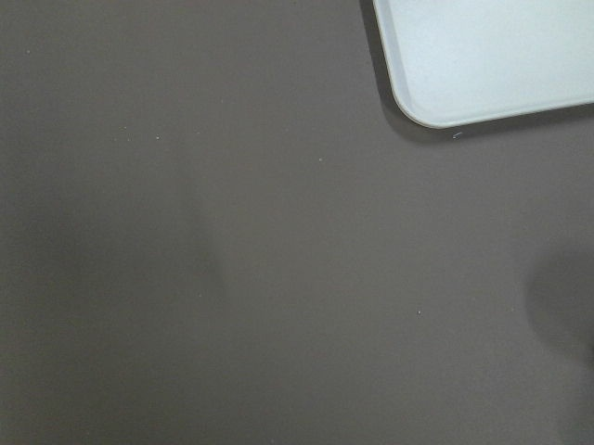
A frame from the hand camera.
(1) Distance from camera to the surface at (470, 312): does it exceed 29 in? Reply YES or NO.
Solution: NO.
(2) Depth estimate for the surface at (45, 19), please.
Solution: 12.5 in.
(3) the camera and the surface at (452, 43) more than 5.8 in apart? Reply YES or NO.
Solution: YES.
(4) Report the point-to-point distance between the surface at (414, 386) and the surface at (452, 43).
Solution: 10.0 in.
